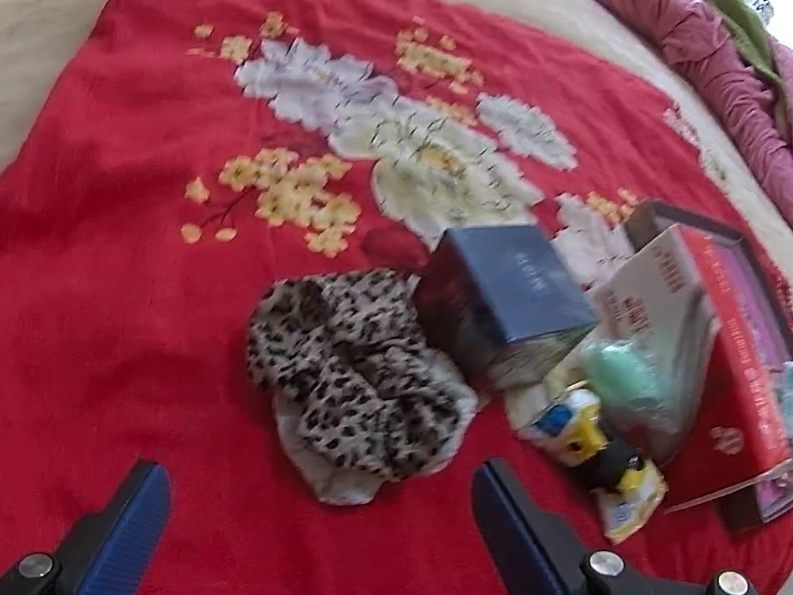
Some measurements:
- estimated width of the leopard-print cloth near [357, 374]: 82 mm
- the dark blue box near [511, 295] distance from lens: 229 mm
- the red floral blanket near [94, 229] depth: 264 mm
